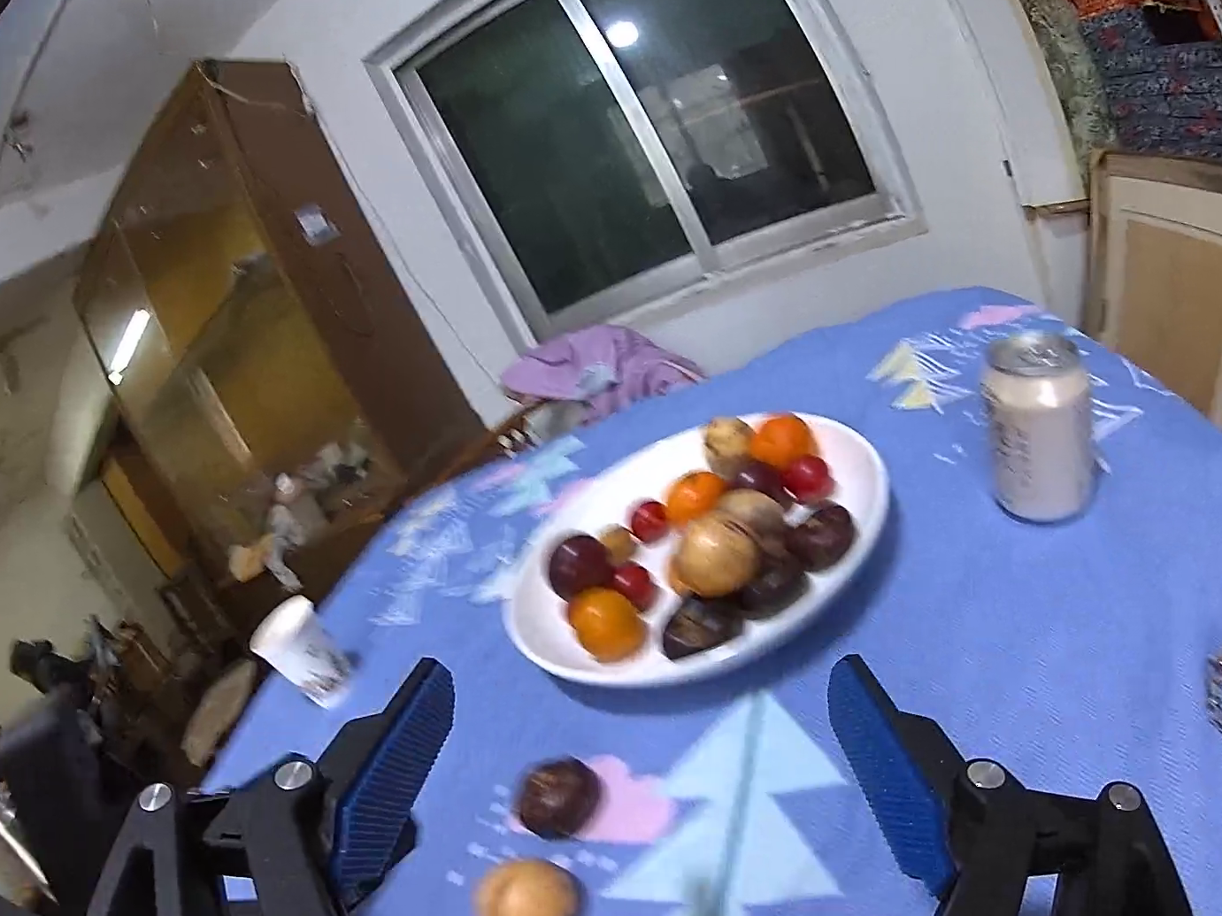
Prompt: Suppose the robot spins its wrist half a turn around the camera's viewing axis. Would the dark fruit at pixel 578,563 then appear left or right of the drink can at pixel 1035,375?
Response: Right

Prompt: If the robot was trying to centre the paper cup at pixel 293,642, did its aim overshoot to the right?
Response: Yes

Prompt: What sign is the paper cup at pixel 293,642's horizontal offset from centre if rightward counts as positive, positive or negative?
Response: Negative

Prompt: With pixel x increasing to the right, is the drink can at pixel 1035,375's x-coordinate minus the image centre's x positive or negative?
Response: Positive

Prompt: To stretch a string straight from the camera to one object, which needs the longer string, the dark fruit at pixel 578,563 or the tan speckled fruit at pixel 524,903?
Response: The dark fruit

